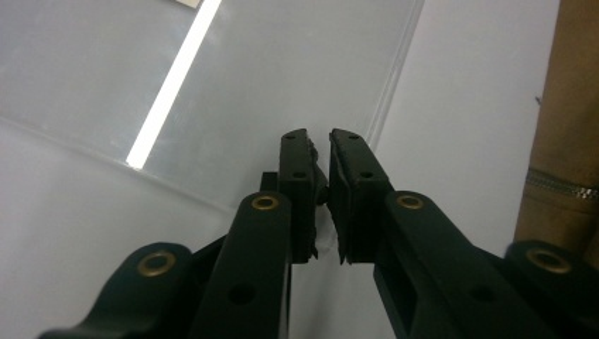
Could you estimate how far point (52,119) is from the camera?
The camera is 111 mm from point (52,119).

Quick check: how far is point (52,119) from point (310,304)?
Close to 115 mm.

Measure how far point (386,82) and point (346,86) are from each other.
My estimate is 17 mm.

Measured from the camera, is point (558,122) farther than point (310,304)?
yes

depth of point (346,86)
Point (346,86) sits about 126 mm away.

